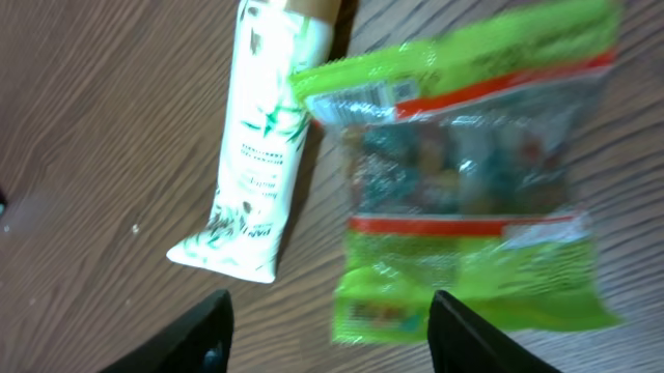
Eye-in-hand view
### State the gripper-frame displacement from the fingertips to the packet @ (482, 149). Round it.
Travel 7 centimeters to the right, 2 centimeters up and 8 centimeters forward.

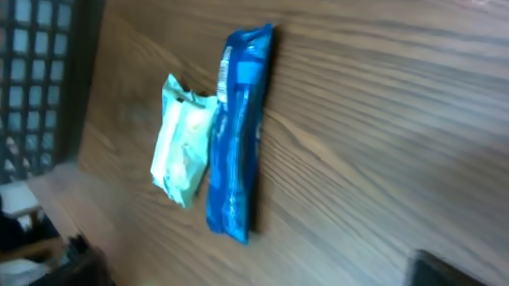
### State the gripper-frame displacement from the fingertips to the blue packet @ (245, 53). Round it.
Travel 1 centimeter to the left, 3 centimeters up and 20 centimeters forward.

